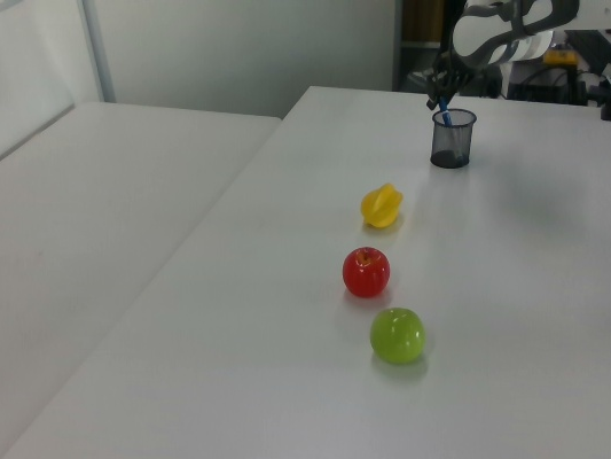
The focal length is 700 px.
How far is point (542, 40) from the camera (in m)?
1.21
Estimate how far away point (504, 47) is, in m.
1.19
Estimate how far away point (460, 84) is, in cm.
146.1
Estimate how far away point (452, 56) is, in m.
1.38
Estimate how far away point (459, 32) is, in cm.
120.0
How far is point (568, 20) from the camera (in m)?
1.04
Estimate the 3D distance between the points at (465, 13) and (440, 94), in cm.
27.1
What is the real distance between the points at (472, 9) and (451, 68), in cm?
20.9
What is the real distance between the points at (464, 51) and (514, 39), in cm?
9.7
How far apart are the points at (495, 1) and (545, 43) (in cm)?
11.5
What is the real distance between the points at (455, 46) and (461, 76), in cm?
23.6
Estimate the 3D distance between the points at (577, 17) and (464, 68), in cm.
35.5
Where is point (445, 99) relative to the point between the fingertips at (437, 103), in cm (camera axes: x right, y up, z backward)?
1.8, 1.1, -0.4
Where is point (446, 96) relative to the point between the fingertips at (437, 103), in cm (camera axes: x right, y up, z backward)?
2.0, 1.5, 0.1
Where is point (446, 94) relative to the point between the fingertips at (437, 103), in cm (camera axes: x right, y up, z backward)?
1.9, 1.9, 0.4
